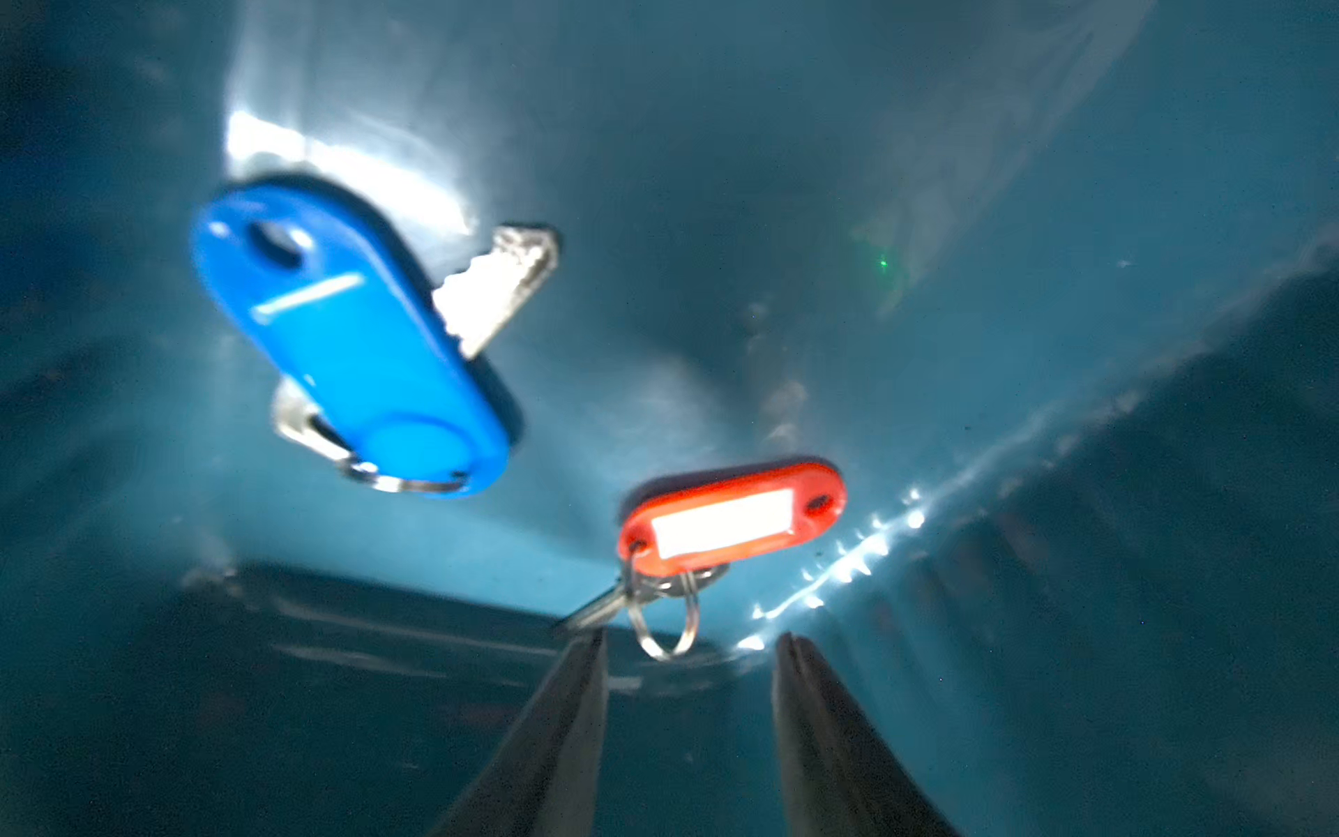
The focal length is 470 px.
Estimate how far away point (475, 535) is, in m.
0.094
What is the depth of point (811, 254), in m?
0.067
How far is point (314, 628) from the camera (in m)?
0.099
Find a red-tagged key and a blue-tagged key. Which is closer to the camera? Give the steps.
Red-tagged key: at (736, 518), depth: about 9.7 cm
Blue-tagged key: at (309, 274), depth: about 5.6 cm
Comparison: 5.6 < 9.7
Answer: blue-tagged key
